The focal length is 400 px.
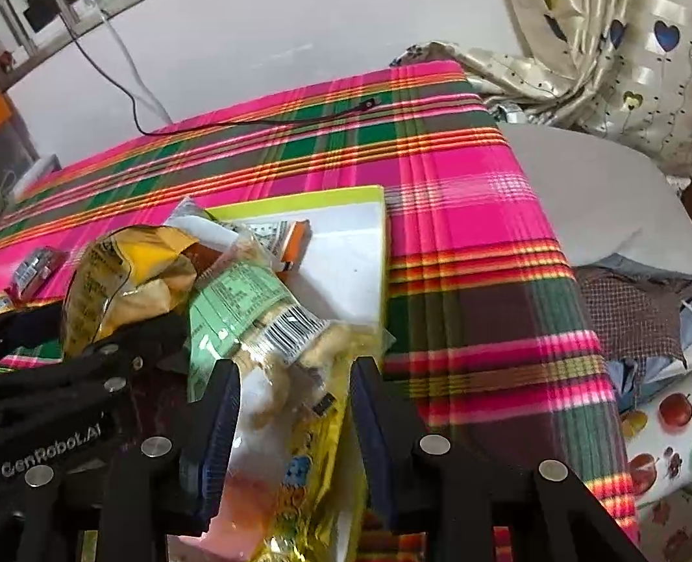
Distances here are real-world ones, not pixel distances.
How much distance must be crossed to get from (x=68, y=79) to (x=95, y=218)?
0.476 meters

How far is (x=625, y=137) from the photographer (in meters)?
0.553

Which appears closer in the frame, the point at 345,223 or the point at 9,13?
the point at 345,223

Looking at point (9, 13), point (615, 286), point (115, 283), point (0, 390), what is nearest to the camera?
point (0, 390)

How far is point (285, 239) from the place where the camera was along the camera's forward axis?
0.816 ft

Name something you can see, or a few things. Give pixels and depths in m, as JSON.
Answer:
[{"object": "barcode", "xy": [291, 333], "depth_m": 0.155}]

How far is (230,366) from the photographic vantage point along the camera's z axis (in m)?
0.110

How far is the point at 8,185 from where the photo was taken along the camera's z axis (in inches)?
24.42

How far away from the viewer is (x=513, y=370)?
17.6cm

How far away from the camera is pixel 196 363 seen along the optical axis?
0.158m

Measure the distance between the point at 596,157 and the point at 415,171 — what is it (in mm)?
409

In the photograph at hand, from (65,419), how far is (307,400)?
0.094m

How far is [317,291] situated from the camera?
0.234 m

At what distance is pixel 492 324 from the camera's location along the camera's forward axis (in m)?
0.195

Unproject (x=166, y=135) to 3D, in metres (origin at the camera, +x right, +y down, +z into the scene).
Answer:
(-0.244, -0.201, 0.485)

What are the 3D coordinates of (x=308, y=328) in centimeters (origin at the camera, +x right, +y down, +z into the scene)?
(-1.5, 1.9, 15.6)
